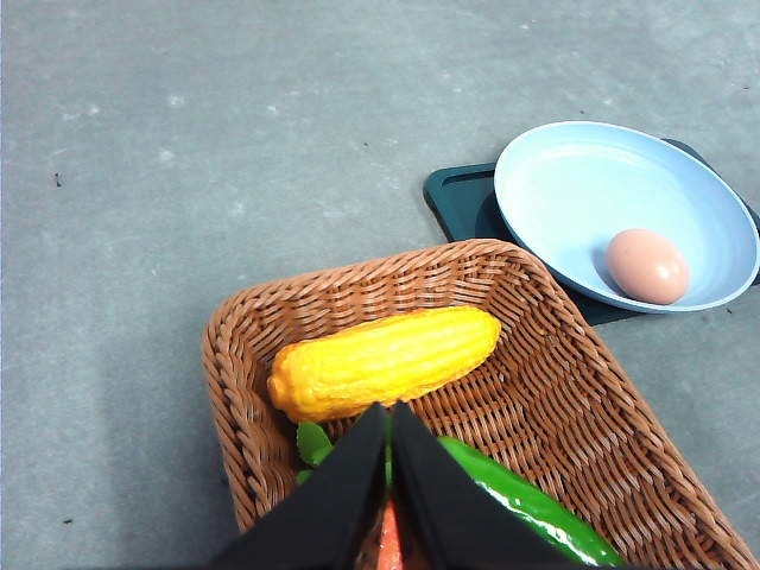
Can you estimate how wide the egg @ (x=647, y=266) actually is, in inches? Just about 2.5 inches.
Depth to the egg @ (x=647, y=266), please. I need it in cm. Roughly 37.8 centimetres.
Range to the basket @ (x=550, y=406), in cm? It's about 30.8 centimetres away.
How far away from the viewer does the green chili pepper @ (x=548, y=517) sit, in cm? 25.3 centimetres, roughly.
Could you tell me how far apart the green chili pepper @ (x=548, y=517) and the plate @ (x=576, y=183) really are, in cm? Close to 30.7 centimetres.
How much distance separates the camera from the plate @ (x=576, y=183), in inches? I'd say 18.6 inches.
